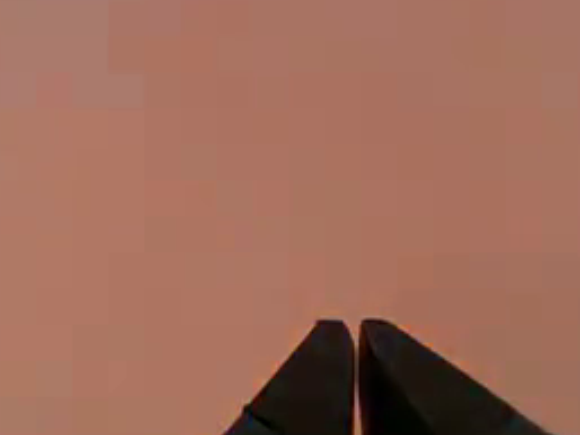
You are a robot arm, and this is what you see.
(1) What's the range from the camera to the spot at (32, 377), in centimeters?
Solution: 16.9 cm
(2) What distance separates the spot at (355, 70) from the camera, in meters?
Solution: 0.168 m
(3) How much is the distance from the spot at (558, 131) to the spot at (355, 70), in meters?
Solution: 0.048 m
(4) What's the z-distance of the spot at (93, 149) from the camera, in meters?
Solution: 0.171 m
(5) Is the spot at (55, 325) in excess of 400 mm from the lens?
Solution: no
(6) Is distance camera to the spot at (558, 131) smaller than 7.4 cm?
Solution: no
